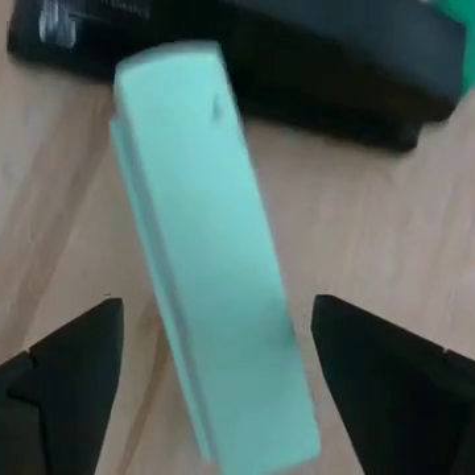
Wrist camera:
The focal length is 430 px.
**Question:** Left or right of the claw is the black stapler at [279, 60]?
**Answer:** Right.

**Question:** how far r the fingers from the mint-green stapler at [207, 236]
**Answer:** 2.2cm.

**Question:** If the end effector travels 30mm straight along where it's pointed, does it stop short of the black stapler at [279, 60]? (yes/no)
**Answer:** Yes.

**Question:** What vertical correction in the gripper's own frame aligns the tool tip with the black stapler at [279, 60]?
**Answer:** Up by 6.2cm.

